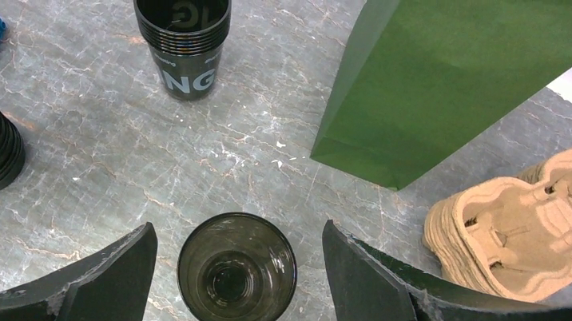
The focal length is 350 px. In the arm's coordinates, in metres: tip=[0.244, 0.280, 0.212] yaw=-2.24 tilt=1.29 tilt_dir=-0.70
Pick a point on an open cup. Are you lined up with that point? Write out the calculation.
Open cup: at (236, 271)
Going straight down, the gripper lands at: (219, 291)
Offset right in the picture ≈ 0.017 m
Offset up in the picture ≈ 0.019 m
Picture right, in the arm's axes = (cos(yaw), sin(yaw)) = (cos(-2.24), sin(-2.24)) = (-0.620, -0.784)
Picture up, in the arm's axes = (-sin(yaw), cos(yaw)) = (0.784, -0.620)
Move = offset right × picture right + offset up × picture up = 0.017 × (-0.620, -0.784) + 0.019 × (0.784, -0.620) = (0.004, -0.025) m
New position = tip + move = (0.244, 0.280) + (0.004, -0.025) = (0.248, 0.255) m
Length of the move = √(0.004² + (-0.025)²) = 0.025 m
Lined up (within 0.02 m)? 0.025 ≥ 0.02, so no
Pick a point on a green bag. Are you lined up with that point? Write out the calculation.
Green bag: at (457, 80)
Going straight down, the gripper lands at: (219, 291)
Offset right in the picture ≈ 0.156 m
Offset up in the picture ≈ 0.123 m
Picture right, in the arm's axes = (cos(yaw), sin(yaw)) = (cos(-2.24), sin(-2.24)) = (-0.620, -0.784)
Picture up, in the arm's axes = (-sin(yaw), cos(yaw)) = (0.784, -0.620)
Move = offset right × picture right + offset up × picture up = 0.156 × (-0.620, -0.784) + 0.123 × (0.784, -0.620) = (0.000, -0.199) m
New position = tip + move = (0.244, 0.280) + (0.000, -0.199) = (0.244, 0.081) m
Length of the move = √(0.000² + (-0.199)²) = 0.199 m
Lined up (within 0.02 m)? 0.199 ≥ 0.02, so no
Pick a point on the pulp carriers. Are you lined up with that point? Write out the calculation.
Pulp carriers: at (521, 227)
Going straight down, the gripper lands at: (219, 291)
Offset right in the picture ≈ 0.285 m
Offset up in the picture ≈ 0.055 m
Picture right, in the arm's axes = (cos(yaw), sin(yaw)) = (cos(-2.24), sin(-2.24)) = (-0.620, -0.784)
Picture up, in the arm's axes = (-sin(yaw), cos(yaw)) = (0.784, -0.620)
Move = offset right × picture right + offset up × picture up = 0.285 × (-0.620, -0.784) + 0.055 × (0.784, -0.620) = (-0.134, -0.258) m
New position = tip + move = (0.244, 0.280) + (-0.134, -0.258) = (0.110, 0.022) m
Length of the move = √((-0.134)² + (-0.258)²) = 0.291 m
Lined up (within 0.02 m)? 0.291 ≥ 0.02, so no
